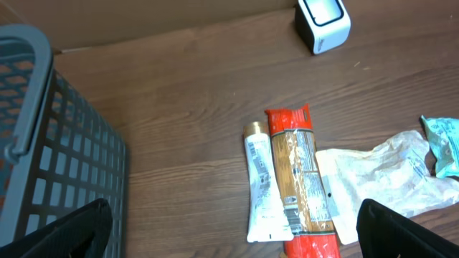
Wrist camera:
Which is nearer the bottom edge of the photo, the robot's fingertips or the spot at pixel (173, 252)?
the spot at pixel (173, 252)
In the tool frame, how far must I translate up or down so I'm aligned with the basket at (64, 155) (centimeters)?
down 8.1
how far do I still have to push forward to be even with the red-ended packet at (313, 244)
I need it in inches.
7.2
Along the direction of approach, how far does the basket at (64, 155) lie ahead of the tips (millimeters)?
169
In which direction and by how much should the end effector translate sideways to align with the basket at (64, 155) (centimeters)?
left 20.3
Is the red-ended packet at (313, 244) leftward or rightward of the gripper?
right
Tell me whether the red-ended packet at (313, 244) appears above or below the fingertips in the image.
below
